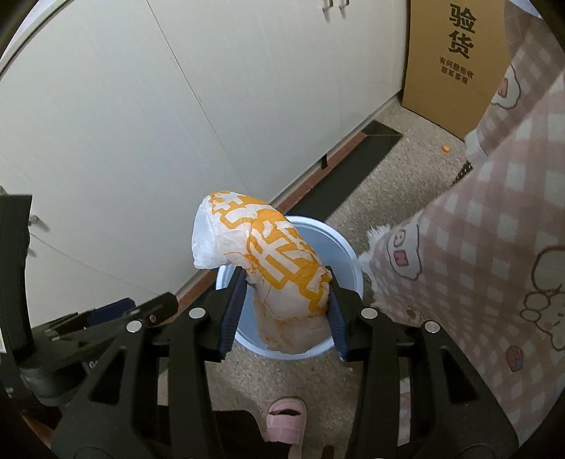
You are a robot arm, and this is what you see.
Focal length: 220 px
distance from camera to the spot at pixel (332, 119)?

It's about 23.8 inches away.

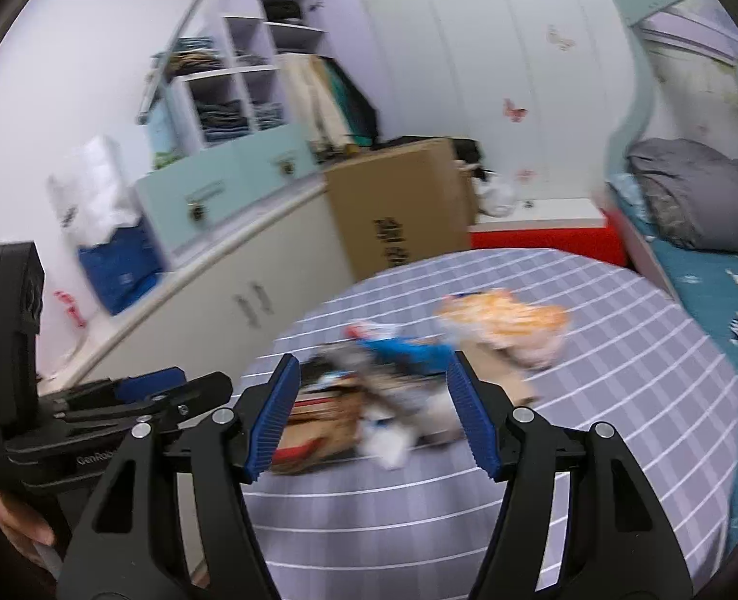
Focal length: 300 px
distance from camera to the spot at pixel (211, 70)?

It's about 28.3 inches away.

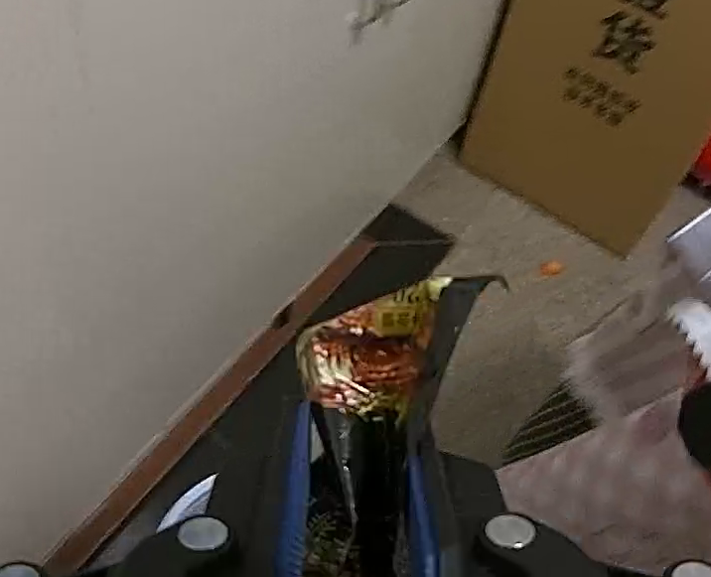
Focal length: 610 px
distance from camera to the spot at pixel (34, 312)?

It's about 16.9 inches away.

